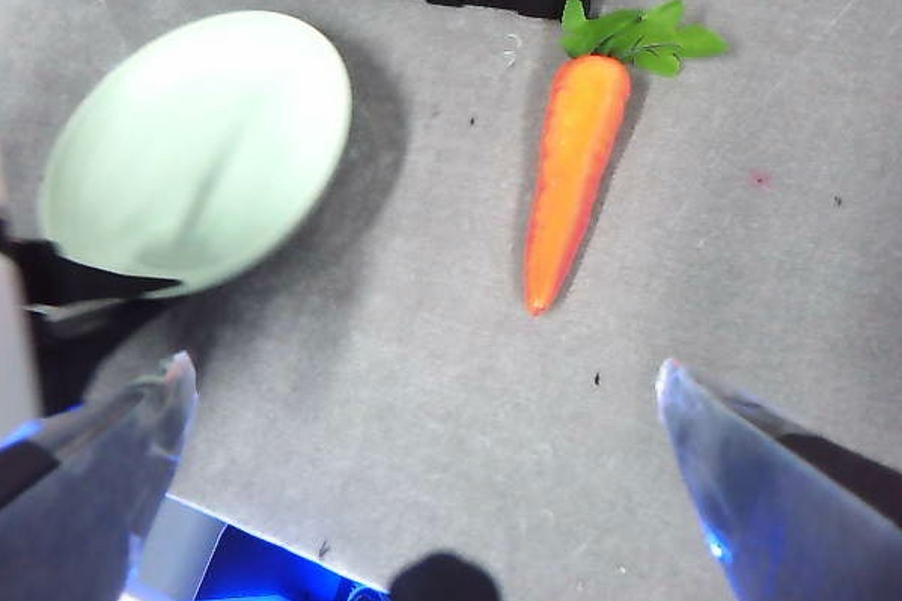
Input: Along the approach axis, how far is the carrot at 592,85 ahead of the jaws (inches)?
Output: 9.5 in
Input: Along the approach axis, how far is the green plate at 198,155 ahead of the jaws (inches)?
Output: 11.9 in
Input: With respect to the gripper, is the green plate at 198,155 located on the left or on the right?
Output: left
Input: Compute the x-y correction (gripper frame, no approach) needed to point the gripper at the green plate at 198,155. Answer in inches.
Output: left by 5.7 in and down by 1.1 in
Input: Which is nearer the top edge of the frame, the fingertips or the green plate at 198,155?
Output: the green plate at 198,155
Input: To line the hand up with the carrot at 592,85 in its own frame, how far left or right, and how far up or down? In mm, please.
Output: right by 83 mm and up by 24 mm
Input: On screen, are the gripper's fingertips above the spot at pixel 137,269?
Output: no
